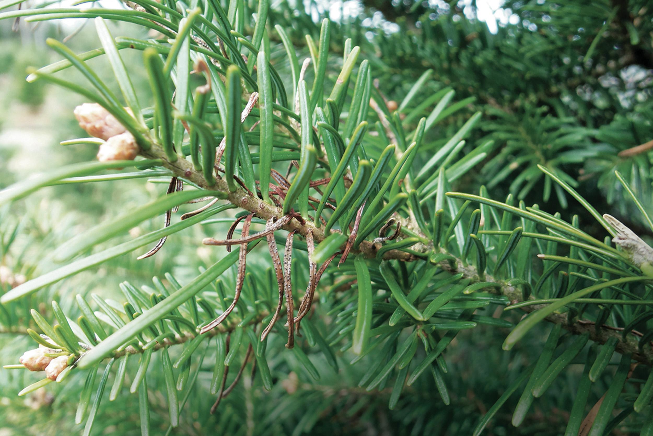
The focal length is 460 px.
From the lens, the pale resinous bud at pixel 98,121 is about 5.1cm away.
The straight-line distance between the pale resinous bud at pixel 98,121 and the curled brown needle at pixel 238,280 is 2.5cm.
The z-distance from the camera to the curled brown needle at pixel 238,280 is 6.1cm.
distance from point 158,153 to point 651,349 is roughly 7.7cm
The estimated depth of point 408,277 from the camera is 8.0cm.
